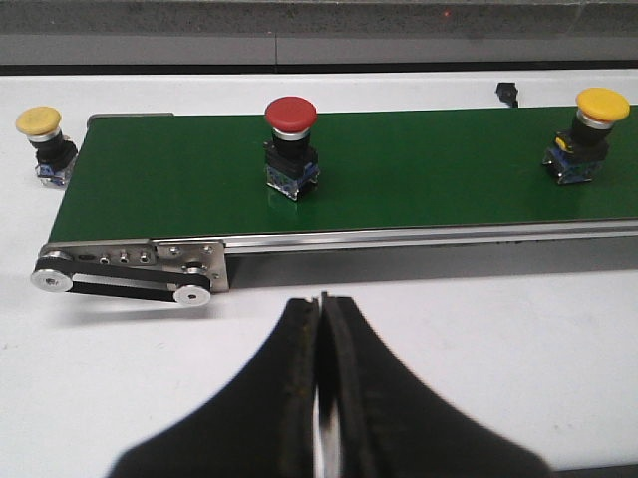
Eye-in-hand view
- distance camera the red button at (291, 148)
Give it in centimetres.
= 36.2
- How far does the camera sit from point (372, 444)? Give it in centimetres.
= 6.3
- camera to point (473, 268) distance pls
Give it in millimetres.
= 447
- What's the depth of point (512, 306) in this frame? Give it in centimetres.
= 42.2
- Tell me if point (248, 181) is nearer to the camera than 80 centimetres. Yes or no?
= Yes.
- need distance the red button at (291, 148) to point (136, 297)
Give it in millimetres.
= 166
